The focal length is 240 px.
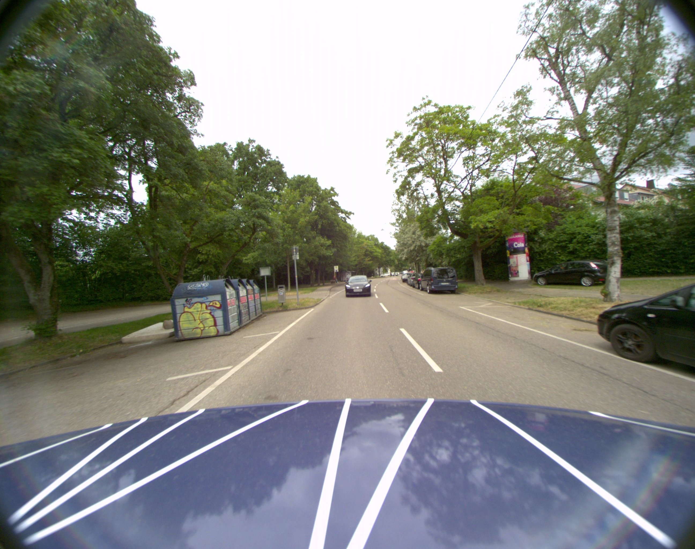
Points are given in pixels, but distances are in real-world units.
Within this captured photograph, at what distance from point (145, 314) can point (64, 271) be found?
1175 cm

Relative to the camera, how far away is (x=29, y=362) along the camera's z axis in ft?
20.0

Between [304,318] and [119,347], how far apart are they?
5.81m

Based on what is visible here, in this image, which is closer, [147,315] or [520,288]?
[147,315]

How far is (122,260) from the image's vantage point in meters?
20.7

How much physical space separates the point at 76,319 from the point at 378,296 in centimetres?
1886

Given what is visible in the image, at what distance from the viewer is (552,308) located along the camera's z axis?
29.8 feet

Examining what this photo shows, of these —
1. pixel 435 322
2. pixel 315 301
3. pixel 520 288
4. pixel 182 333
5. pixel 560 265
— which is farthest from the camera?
pixel 560 265

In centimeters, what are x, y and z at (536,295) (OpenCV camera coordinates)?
(1040, 101, 1351)

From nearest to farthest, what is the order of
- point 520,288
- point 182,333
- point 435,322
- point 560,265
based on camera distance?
point 182,333, point 435,322, point 520,288, point 560,265

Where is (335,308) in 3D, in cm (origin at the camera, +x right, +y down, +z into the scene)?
(-65, 159, 1229)

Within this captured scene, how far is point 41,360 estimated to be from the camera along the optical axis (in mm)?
6190

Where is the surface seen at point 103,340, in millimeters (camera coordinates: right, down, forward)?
(-7852, 2022, 7820)

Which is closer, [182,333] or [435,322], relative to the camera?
[182,333]

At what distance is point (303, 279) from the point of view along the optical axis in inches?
1916

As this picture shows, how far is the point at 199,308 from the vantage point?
6.92m

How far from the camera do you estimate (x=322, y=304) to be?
14508 millimetres

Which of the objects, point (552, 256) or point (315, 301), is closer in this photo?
point (315, 301)

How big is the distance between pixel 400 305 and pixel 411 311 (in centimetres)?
207

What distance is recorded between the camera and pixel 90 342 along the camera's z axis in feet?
24.5

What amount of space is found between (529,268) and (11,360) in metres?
25.3

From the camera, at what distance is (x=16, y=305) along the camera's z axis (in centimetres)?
1574

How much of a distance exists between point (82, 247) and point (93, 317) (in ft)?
25.5
